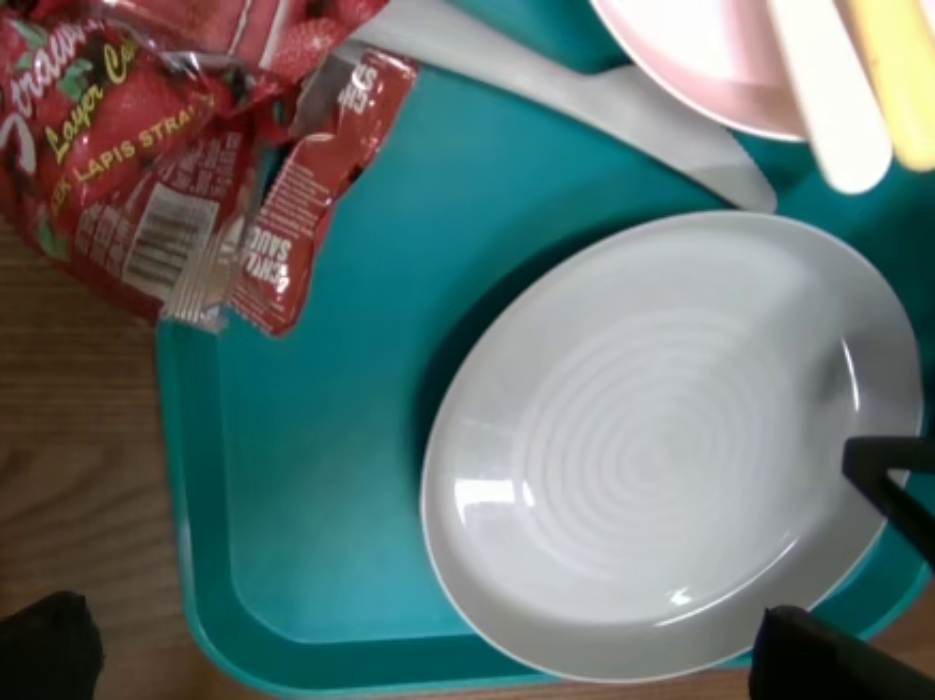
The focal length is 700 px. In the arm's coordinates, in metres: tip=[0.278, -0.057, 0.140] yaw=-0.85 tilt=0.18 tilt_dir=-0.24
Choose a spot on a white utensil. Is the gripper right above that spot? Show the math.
White utensil: at (840, 109)
Going straight down, the gripper lands at: (359, 335)
Gap right in the image ≈ 0.134 m
Gap up in the image ≈ 0.072 m
Image right, in the arm's axes = (cos(yaw), sin(yaw)) = (cos(-0.85), sin(-0.85)) = (0.660, -0.751)
Image up, in the arm's axes = (-sin(yaw), cos(yaw)) = (0.751, 0.660)
Move = gap right · image right + gap up · image up = 0.134 · (0.660, -0.751) + 0.072 · (0.751, 0.660) = (0.143, -0.053) m
Target = tip + move = (0.278, -0.057) + (0.143, -0.053) = (0.421, -0.110) m
Length of the move = √(0.143² + (-0.053)²) = 0.153 m
Lined up (within 0.02 m)? 0.153 ≥ 0.02, so no
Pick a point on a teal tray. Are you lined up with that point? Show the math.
Teal tray: at (498, 188)
Going straight down, the gripper lands at: (359, 335)
Gap right in the image ≈ 0.044 m
Gap up in the image ≈ 0.048 m
Image right, in the arm's axes = (cos(yaw), sin(yaw)) = (cos(-0.85), sin(-0.85)) = (0.660, -0.751)
Image up, in the arm's axes = (-sin(yaw), cos(yaw)) = (0.751, 0.660)
Move = gap right · image right + gap up · image up = 0.044 · (0.660, -0.751) + 0.048 · (0.751, 0.660) = (0.065, -0.001) m
Target = tip + move = (0.278, -0.057) + (0.065, -0.001) = (0.343, -0.058) m
Length of the move = √(0.065² + (-0.001)²) = 0.065 m
Lined up (within 0.02 m)? 0.065 ≥ 0.02, so no
